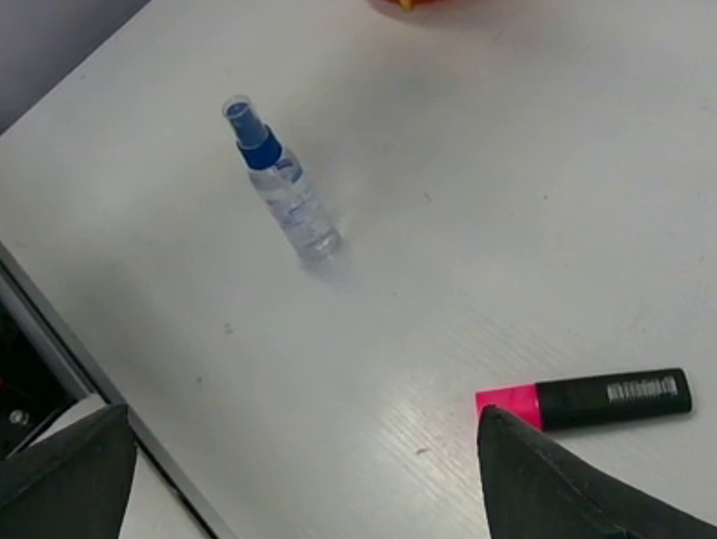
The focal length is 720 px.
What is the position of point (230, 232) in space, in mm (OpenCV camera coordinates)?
(-95, -27, 528)

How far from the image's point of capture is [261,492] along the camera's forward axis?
1.332 feet

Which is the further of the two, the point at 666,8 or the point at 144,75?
the point at 144,75

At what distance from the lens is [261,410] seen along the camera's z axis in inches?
17.17

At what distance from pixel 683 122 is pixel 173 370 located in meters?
0.362

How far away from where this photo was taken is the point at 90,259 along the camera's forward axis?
56.2cm

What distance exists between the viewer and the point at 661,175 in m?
0.438

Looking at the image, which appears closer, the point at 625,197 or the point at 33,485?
the point at 33,485

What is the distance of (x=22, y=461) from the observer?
104 mm

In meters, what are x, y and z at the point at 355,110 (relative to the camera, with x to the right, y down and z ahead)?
(-0.003, -0.120, 0.555)

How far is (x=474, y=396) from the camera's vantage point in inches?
15.66

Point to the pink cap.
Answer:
(514, 401)

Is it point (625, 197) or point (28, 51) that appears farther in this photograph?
point (28, 51)

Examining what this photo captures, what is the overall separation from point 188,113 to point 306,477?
1.165 ft

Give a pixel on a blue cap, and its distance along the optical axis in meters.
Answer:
[259, 146], 0.407 meters

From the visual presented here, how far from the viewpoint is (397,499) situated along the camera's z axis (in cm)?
37.9

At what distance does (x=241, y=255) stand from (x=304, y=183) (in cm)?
9.6

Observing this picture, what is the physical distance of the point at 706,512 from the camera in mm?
329

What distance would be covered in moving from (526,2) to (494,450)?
1.626 ft
